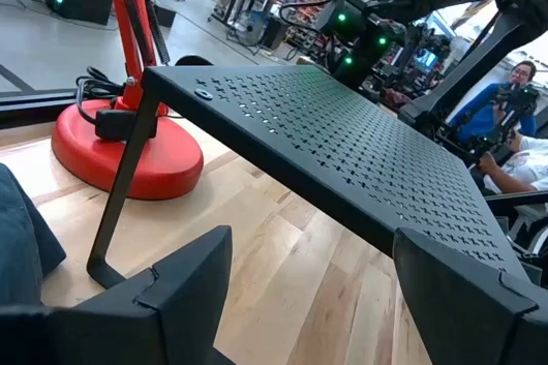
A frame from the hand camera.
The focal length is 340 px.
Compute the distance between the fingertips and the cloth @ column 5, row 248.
0.169 metres
